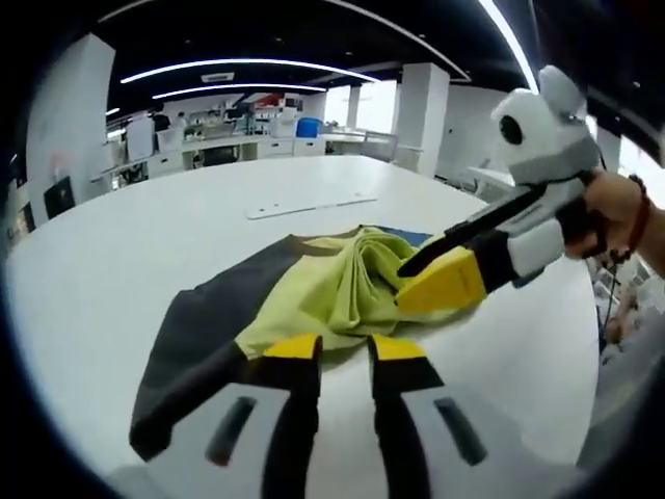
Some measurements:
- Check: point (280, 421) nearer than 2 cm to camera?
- nope
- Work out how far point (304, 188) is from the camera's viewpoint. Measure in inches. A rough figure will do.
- 21 in
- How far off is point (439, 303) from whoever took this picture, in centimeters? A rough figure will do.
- 11 cm
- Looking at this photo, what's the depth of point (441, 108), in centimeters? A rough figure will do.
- 361 cm
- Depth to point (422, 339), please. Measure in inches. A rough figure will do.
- 7 in
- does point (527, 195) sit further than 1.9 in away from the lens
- yep
